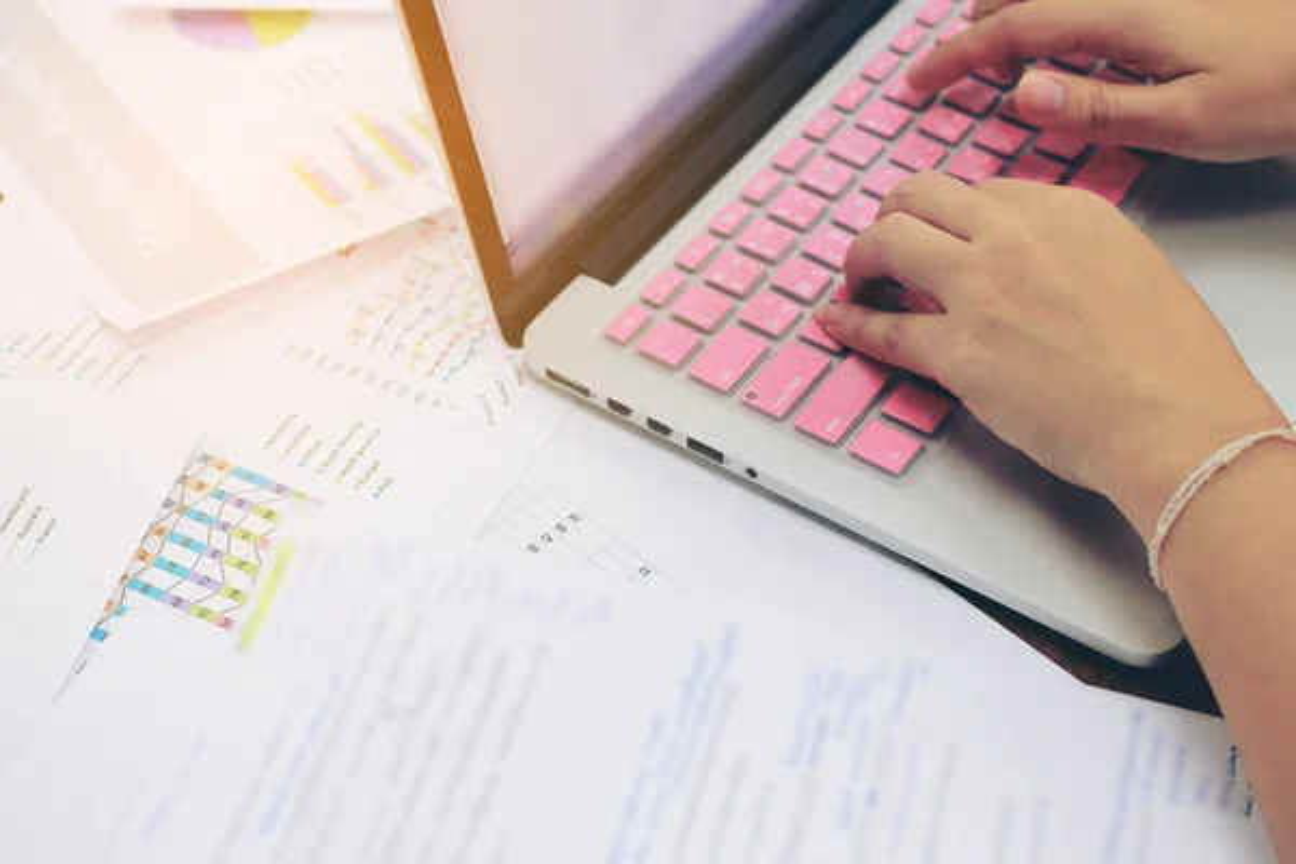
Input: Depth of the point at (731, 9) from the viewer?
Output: 61.2 cm or so.
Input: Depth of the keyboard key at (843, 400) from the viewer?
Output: 55.1 cm or so.
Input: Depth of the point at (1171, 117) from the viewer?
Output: 58.7 cm or so.
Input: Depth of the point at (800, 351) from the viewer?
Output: 56.6 cm or so.
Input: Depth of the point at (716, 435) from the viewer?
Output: 55.1 cm or so.
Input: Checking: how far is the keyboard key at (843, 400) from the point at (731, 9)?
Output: Around 15.2 cm, point to point.
